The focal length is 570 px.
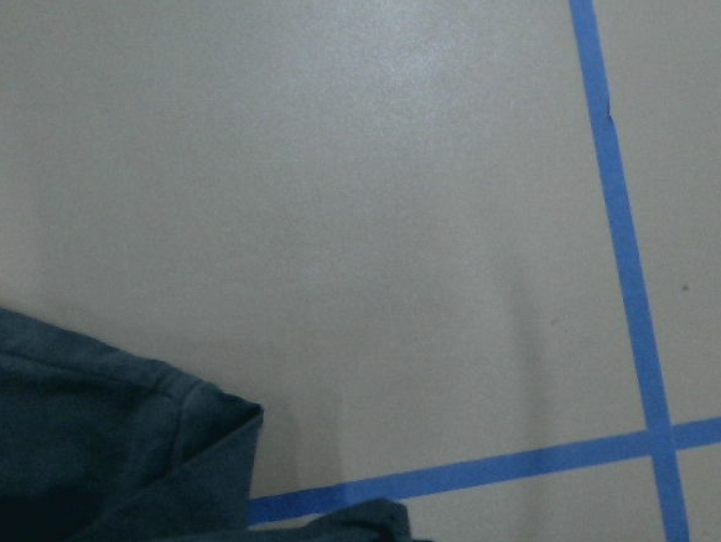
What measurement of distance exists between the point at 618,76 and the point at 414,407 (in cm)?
15.7

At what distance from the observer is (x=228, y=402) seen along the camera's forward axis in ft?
0.687

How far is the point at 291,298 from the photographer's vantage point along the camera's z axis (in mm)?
221

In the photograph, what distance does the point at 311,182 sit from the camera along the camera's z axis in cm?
22.4

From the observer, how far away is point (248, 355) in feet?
0.717

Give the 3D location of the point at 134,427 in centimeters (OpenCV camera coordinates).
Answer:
(-8.3, 5.7, 21.0)

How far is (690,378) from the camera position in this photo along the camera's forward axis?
22.6 cm

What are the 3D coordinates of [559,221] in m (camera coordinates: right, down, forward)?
(0.079, -0.020, 0.228)

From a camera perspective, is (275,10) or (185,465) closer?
(185,465)

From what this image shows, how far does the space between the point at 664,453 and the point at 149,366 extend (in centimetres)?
20.0

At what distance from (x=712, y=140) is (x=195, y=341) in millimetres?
222

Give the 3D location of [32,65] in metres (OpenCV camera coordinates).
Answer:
(-0.129, -0.081, 0.222)

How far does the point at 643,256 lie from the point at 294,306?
140mm

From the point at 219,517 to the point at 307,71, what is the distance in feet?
0.563

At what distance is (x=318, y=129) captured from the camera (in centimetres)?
22.6

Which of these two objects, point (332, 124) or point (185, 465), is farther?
point (332, 124)

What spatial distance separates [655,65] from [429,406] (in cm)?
16.7

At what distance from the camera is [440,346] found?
223 millimetres

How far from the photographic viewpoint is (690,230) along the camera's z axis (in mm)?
231

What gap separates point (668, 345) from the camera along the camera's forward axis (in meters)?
0.227
